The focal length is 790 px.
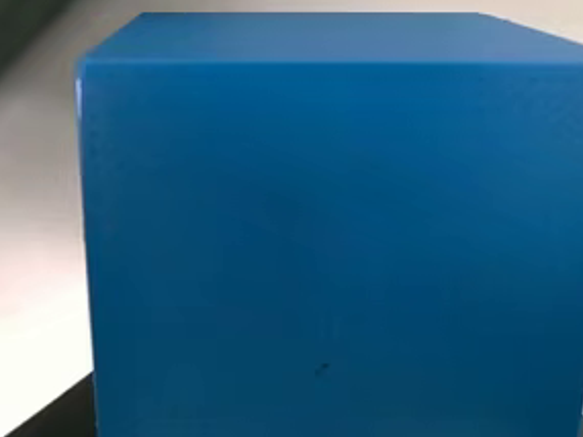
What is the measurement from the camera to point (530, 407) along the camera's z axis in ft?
0.214

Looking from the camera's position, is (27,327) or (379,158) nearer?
(379,158)

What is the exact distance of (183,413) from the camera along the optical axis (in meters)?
0.064

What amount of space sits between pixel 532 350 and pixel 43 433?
4.6 centimetres

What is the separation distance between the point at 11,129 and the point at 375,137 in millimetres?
100

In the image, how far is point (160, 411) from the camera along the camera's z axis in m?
0.064

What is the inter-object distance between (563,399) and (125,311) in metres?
0.036

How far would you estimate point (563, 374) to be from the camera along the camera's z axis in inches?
2.54

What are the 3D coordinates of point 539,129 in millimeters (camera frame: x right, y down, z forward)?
(18, -6, 58)

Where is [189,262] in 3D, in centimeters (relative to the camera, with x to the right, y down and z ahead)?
(-0.8, 0.3, 6.0)

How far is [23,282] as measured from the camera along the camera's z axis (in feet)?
0.484

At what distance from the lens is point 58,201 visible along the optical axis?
0.469 feet

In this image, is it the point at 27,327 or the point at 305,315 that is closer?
the point at 305,315

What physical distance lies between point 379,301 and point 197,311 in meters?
0.014

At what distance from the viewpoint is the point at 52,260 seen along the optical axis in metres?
0.146

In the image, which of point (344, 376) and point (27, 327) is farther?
point (27, 327)

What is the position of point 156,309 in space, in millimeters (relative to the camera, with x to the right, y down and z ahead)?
(-11, 7, 61)

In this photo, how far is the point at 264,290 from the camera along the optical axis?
6.1 centimetres

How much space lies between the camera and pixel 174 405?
0.063m
